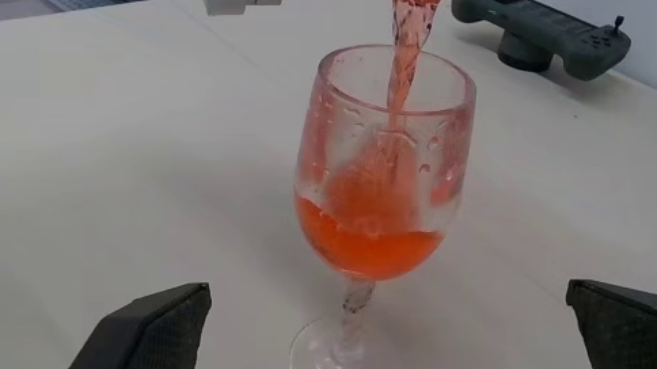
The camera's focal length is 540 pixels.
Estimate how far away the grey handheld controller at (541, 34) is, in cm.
63.5
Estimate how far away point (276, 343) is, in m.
0.309
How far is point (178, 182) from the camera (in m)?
0.414
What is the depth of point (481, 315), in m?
0.340
